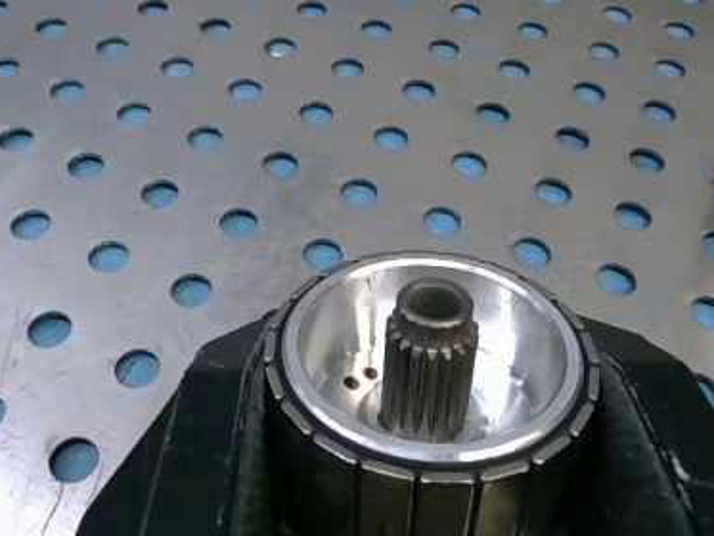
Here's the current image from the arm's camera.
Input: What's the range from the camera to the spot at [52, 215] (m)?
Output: 0.127 m
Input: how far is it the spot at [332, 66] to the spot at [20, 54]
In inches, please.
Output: 2.6 in
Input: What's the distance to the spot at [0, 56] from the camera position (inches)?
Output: 6.0 in
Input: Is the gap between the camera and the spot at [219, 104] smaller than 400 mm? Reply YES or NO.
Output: YES
